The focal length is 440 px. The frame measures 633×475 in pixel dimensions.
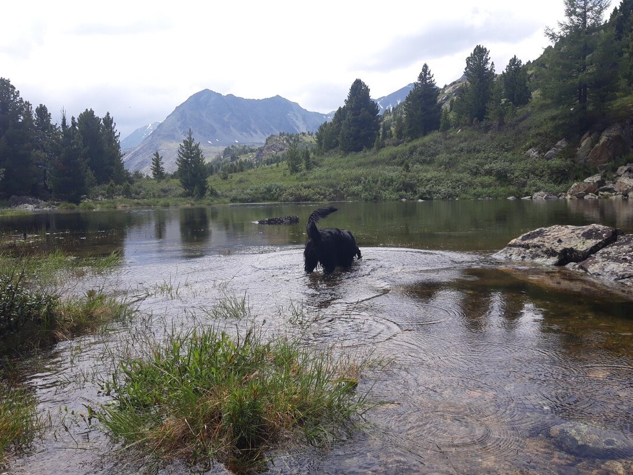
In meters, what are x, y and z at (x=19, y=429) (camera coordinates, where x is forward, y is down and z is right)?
(3.73, 1.61, -2.50)

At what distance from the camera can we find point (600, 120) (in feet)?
168

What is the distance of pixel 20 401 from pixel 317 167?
7695cm

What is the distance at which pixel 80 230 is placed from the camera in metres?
24.9

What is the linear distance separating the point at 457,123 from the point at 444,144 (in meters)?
9.01

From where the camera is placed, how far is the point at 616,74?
171 ft

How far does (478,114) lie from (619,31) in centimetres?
2364

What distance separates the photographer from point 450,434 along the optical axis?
366cm

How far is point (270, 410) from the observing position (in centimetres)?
368

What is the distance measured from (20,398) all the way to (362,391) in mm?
3353

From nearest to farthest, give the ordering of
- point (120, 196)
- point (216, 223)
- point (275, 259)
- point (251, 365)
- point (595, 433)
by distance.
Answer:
point (595, 433) < point (251, 365) < point (275, 259) < point (216, 223) < point (120, 196)

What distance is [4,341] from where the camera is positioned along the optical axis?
5.83m

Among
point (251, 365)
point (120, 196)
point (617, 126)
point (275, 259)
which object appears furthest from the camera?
point (120, 196)

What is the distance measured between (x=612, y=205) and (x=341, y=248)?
86.5 feet

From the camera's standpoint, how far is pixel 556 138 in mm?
55870

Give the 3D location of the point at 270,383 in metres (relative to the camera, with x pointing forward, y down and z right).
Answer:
(3.95, 1.32, -0.42)

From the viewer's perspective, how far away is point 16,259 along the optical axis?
11.2 metres

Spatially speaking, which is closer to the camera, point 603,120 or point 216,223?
point 216,223

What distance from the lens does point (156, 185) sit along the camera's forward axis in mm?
73613

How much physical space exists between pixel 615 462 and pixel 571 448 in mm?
291

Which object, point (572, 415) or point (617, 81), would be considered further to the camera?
point (617, 81)

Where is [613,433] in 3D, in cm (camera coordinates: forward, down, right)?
(360, 164, 249)
